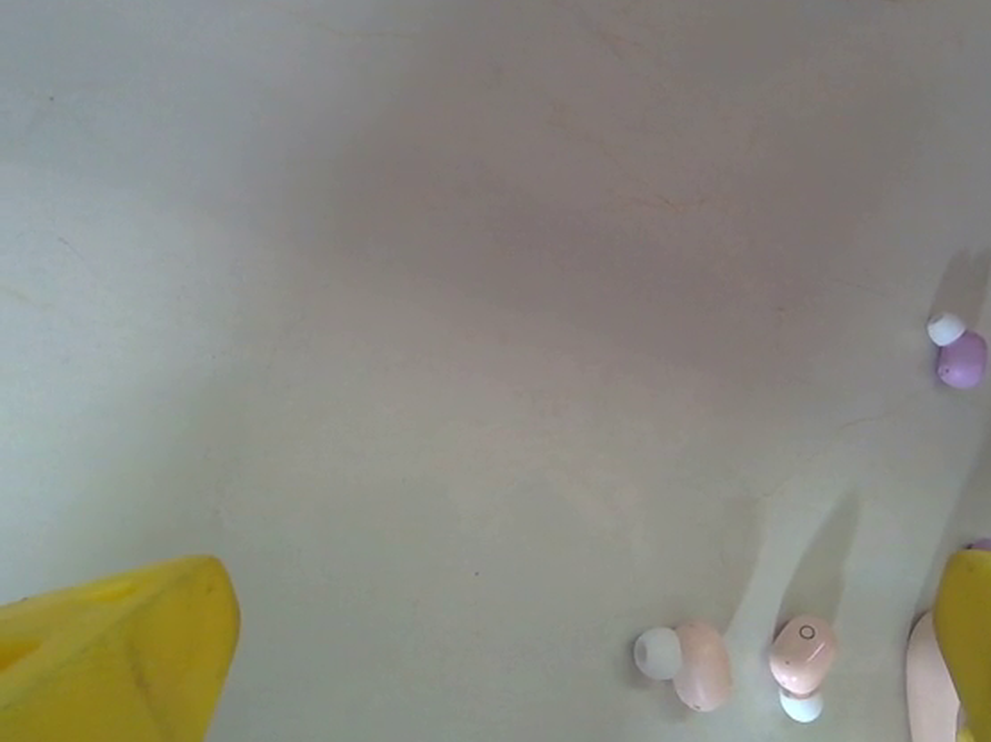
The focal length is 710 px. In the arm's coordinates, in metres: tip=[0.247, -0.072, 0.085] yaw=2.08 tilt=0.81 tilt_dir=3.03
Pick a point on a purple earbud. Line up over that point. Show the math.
Purple earbud: at (961, 361)
Spot straight below the gripper: (413, 540)
Error right in the picture ~ 0.191 m
Error up in the picture ~ 0.049 m
Picture right, in the arm's axes = (cos(yaw), sin(yaw)) = (cos(2.08), sin(2.08)) = (-0.487, 0.873)
Picture up, in the arm's axes = (-sin(yaw), cos(yaw)) = (-0.873, -0.487)
Move = error right * picture right + error up * picture up = 0.191 * (-0.487, 0.873) + 0.049 * (-0.873, -0.487) = (-0.136, 0.143) m
Goal = tip + move = (0.247, -0.072) + (-0.136, 0.143) = (0.111, 0.071) m
Length of the move = sqrt((-0.136)**2 + 0.143**2) = 0.197 m
Already lined up (within 0.02 m)? 0.197 >= 0.02, so no
